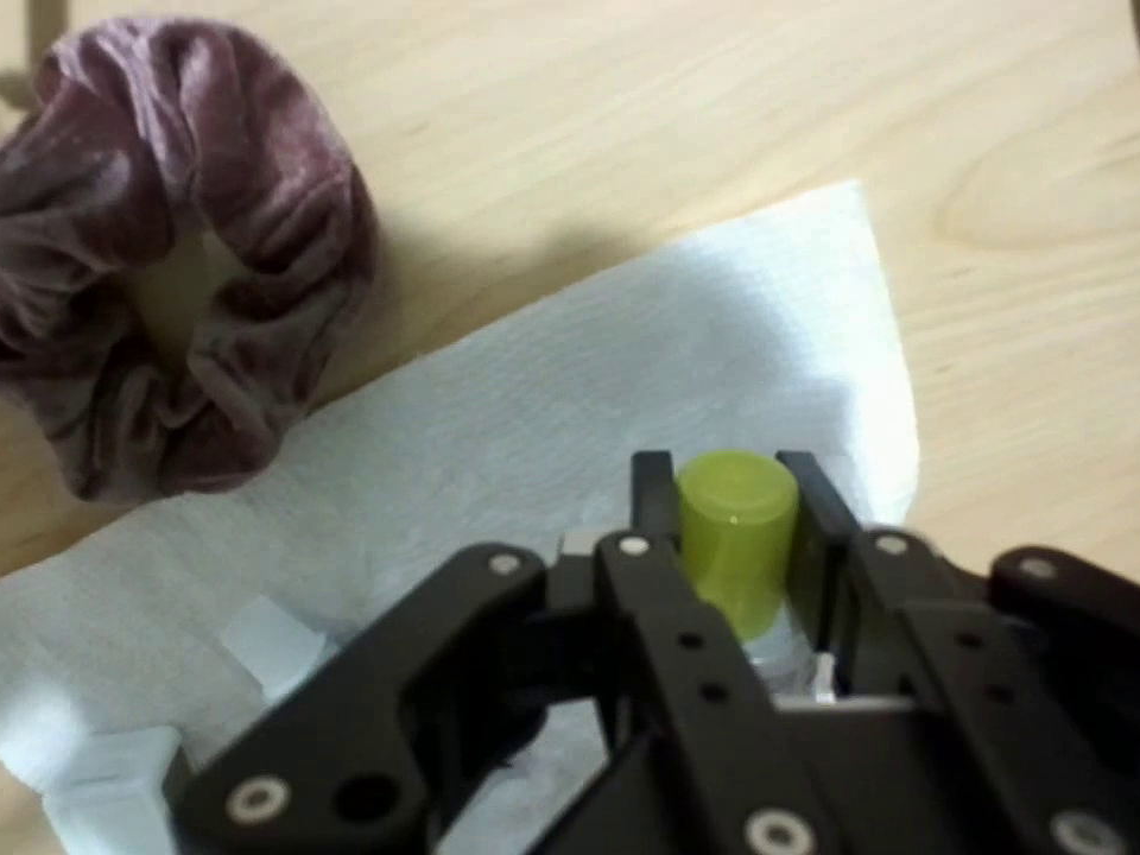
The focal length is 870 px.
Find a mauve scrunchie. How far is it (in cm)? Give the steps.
Location: (176, 140)
Endpoints: (4, 396), (322, 109)
Size in pixels = √((322 − 4)² + (396 − 109)²) = 428 px
Actual size ≈ 8.9 cm
Depth = focal length × actual size / size in pixels = 870 × 8.9 / 428 = 18.1 cm
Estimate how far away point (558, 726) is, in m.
0.259
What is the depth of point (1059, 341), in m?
0.223
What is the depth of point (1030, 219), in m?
0.209
